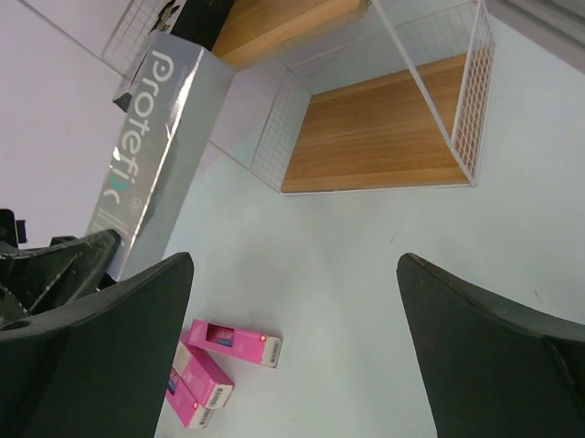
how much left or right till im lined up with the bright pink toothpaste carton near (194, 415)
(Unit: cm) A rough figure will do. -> Looks like 13 centimeters left.
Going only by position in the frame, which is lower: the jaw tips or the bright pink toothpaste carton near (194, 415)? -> The bright pink toothpaste carton near (194, 415) is lower in the frame.
